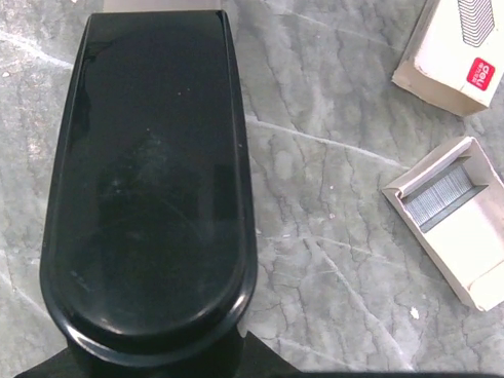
> Is the staples at pixel (x=442, y=194) on the gripper's line, within 5 cm? (Y/N)
N
> Give the along-axis distance from the fingertip plane to the staples at pixel (x=442, y=194).
3 cm
